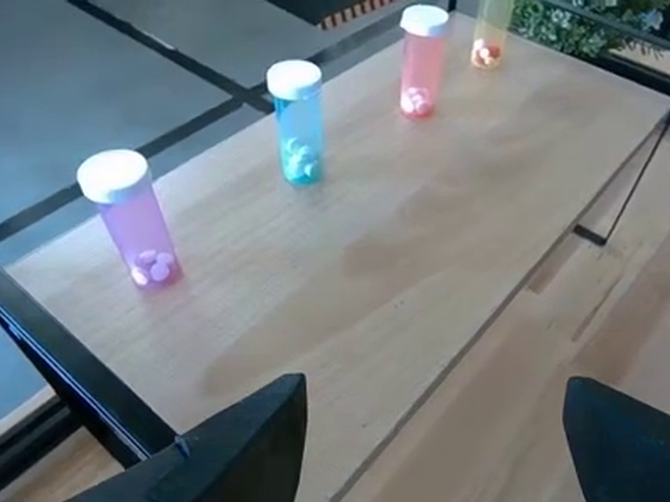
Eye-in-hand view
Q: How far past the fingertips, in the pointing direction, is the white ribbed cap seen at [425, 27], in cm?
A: about 25.5 centimetres
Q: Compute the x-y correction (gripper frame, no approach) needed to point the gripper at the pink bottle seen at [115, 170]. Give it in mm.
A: 123 millimetres to the left, 33 millimetres up
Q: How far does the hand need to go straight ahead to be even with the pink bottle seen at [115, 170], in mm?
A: about 124 millimetres
